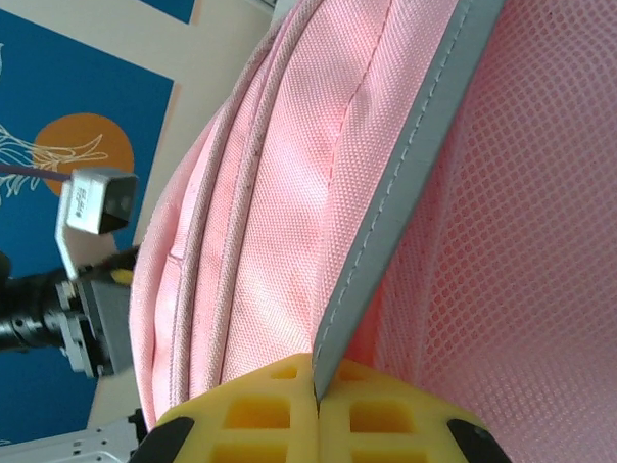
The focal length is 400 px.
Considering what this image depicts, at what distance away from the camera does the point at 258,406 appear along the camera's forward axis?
72mm

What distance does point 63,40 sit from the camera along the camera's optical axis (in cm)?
65.6

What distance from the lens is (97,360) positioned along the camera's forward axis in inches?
9.79

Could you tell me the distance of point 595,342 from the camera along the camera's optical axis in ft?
0.337

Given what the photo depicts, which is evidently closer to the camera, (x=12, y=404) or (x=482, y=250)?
(x=482, y=250)

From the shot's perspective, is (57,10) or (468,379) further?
(57,10)

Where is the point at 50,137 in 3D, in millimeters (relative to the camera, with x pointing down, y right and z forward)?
(-157, -432, 671)

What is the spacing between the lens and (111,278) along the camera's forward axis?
0.244 meters

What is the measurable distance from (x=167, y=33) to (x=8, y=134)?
321 mm

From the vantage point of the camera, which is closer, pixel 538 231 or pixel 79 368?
pixel 538 231

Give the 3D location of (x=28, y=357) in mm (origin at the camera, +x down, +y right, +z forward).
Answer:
(217, -483, 692)

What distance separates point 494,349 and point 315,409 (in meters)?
0.058

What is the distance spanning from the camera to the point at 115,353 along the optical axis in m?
0.240

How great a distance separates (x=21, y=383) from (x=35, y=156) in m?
0.390

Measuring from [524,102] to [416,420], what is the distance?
8.3cm

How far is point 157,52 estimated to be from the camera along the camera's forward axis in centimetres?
74.0

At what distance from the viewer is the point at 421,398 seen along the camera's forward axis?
7.0 cm
